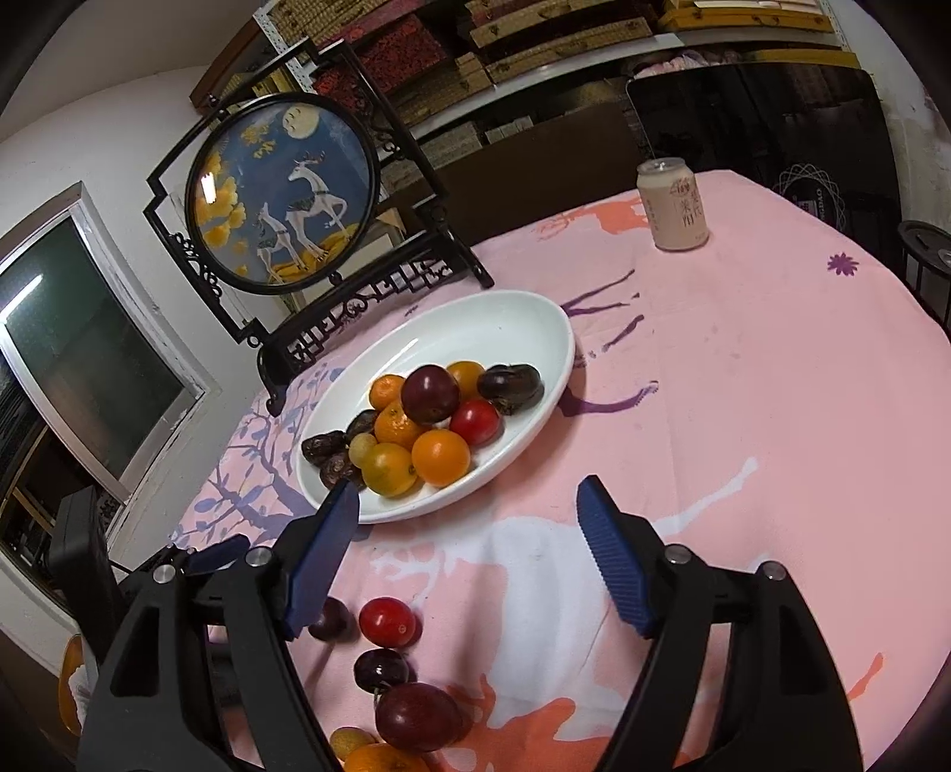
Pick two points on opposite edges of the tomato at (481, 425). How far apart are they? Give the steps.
Actual size ≈ 3.0 cm
Edge pixels: (459, 408), (495, 436)
Size in pixels = √((495 - 459)² + (436 - 408)²) = 46 px
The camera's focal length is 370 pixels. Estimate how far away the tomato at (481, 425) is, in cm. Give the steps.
Distance from the camera = focal length × actual size / size in pixels = 370 × 3.0 / 46 = 24.1 cm
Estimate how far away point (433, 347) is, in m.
0.386
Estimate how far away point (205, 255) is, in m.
0.425
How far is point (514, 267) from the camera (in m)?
0.472
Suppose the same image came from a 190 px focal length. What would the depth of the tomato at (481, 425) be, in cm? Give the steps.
Distance from the camera = focal length × actual size / size in pixels = 190 × 3.0 / 46 = 12.4 cm
